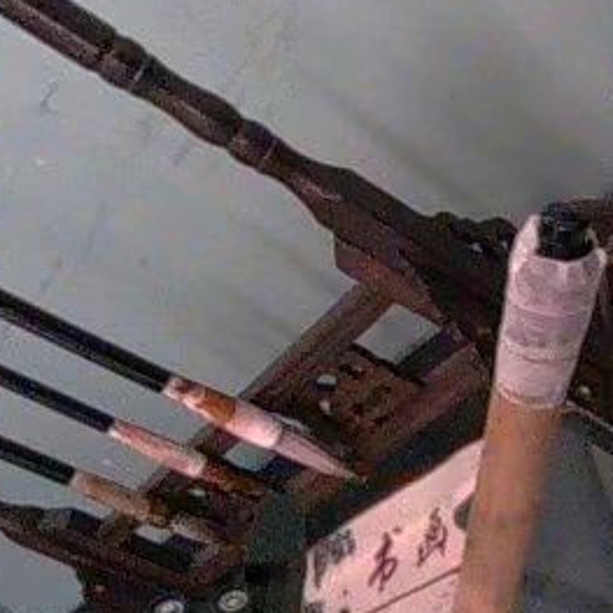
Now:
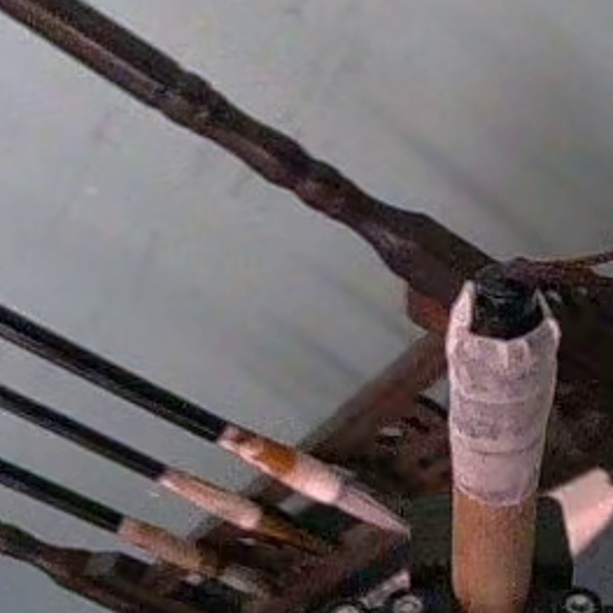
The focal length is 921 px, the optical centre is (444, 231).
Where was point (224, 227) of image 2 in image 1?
[169, 194]
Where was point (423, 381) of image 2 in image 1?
[355, 330]
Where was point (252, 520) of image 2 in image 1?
[199, 469]
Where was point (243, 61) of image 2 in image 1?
[182, 32]
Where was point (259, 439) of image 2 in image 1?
[202, 388]
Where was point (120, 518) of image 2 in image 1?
[71, 471]
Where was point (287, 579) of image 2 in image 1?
[234, 527]
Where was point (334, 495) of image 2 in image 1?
[275, 441]
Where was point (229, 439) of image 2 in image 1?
[173, 388]
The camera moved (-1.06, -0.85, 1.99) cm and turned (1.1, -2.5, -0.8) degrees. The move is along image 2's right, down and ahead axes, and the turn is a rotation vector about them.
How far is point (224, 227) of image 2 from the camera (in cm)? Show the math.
Match in image 1: (169, 194)
Lens distortion: small
Without the rotation = (169, 194) rotated by (-1.1, 2.5, 0.8) degrees = (213, 209)
Disparity in y = 209 - 227 = -18 px
Pixels from centre = 209 - 231 = -22 px
Depth = (focal length * move down - pixels from centre * move ahead) / disparity = (921 * (-0.85) - (-22) * 1.99) / (-18) = (-782.85 - (-43.78)) / (-18) = -739.07 / (-18) = 41.1 cm
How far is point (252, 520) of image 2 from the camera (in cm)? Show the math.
Match in image 1: (199, 469)
Lens distortion: small
Without the rotation = (199, 469) rotated by (-1.1, 2.5, 0.8) degrees = (237, 482)
Disparity in y = 482 - 520 = -38 px
Pixels from centre = 482 - 231 = 251 px
Depth = (focal length * move down - pixels from centre * move ahead) / disparity = (921 * (-0.85) - 251 * 1.99) / (-38) = (-782.85 - 499.49) / (-38) = -1282.34 / (-38) = 33.7 cm
